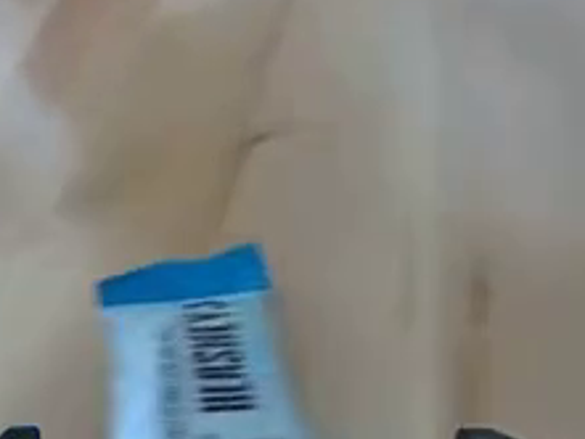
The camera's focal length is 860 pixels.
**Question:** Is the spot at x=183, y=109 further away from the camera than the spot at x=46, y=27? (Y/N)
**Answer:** N

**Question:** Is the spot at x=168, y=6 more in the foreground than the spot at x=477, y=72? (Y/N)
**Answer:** N

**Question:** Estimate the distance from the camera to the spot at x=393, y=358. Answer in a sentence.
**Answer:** From where the picture was taken, the spot at x=393, y=358 is about 5.7 inches away.

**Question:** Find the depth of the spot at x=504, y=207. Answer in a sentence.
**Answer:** The spot at x=504, y=207 appears at a camera distance of 6.6 inches.

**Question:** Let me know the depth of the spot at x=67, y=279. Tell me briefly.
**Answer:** The depth of the spot at x=67, y=279 is 7.2 inches.

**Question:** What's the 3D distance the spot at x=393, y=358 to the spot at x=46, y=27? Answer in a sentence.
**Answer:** The 3D distance between the spot at x=393, y=358 and the spot at x=46, y=27 comes to 8.2 inches.

